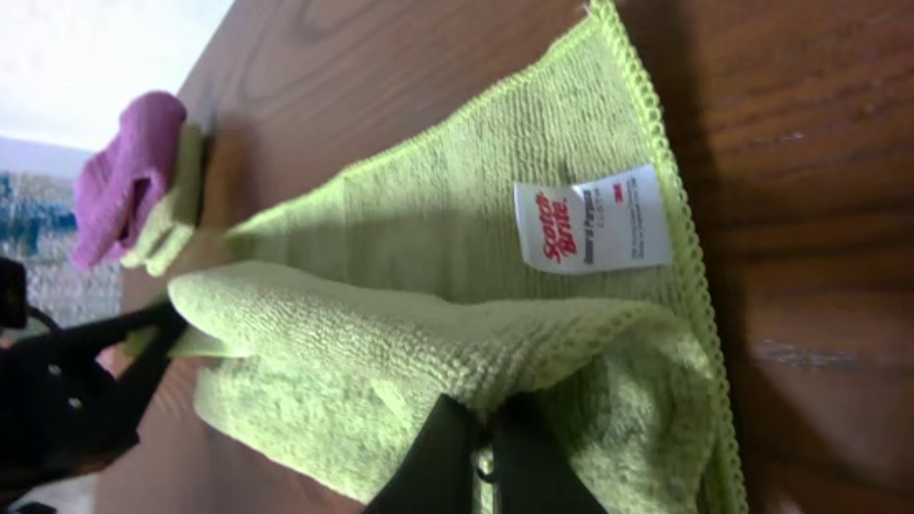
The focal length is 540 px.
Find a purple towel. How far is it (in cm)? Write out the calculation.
Position in the image: (123, 183)
Endpoints: (74, 263), (174, 98)
Span in the image = √((174 - 74)² + (263 - 98)²) = 193 px
Real span ≈ 16.3 cm
Depth = focal length · real span / span in the image = 540 · 16.3 / 193 = 45.6 cm
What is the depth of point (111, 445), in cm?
28.3
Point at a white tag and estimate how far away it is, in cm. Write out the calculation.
Position in the image: (594, 223)
Endpoints: (587, 182), (599, 271)
Span in the image = √((599 - 587)² + (271 - 182)²) = 90 px
Real span ≈ 2.1 cm
Depth = focal length · real span / span in the image = 540 · 2.1 / 90 = 12.6 cm
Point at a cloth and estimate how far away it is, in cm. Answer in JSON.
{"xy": [322, 388], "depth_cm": 20.6}
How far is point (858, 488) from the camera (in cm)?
8.2
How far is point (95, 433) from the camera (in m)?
0.265
